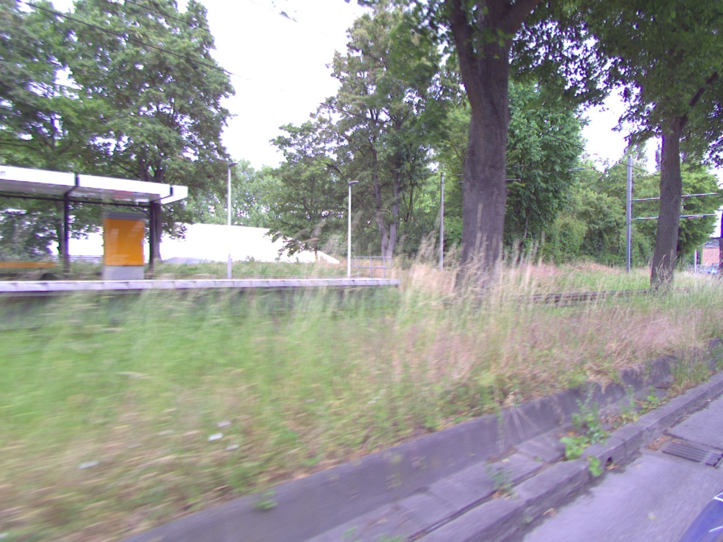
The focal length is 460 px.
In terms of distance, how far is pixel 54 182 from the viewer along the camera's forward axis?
459 inches

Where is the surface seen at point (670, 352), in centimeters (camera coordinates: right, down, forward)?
(393, 100, 594)

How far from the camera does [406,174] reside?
23101mm

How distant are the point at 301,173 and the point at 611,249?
36.4 meters

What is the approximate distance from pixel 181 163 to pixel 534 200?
21.4m

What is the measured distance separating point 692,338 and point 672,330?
249mm

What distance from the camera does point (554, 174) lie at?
29.2 m

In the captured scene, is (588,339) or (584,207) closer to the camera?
(588,339)

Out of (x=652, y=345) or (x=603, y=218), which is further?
(x=603, y=218)

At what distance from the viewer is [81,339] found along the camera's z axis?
10.9 feet

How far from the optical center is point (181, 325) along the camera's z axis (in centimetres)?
332

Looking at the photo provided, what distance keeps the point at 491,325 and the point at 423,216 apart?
73.3 ft

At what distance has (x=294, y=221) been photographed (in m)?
23.5

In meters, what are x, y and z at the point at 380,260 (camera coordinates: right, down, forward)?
(0.94, -0.53, 23.52)

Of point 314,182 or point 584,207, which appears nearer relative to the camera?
point 314,182

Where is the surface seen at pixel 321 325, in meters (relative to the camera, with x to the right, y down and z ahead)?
(-0.41, 0.55, 4.79)

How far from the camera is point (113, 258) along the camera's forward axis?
45.6ft

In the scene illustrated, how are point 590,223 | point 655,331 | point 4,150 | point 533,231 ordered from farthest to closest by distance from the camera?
point 590,223 → point 533,231 → point 4,150 → point 655,331

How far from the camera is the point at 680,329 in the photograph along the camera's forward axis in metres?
6.48

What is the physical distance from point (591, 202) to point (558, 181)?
14.5 metres

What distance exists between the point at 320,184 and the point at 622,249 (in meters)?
33.4

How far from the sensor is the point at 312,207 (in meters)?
25.6

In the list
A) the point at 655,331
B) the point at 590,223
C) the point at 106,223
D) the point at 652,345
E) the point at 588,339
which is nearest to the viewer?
the point at 588,339
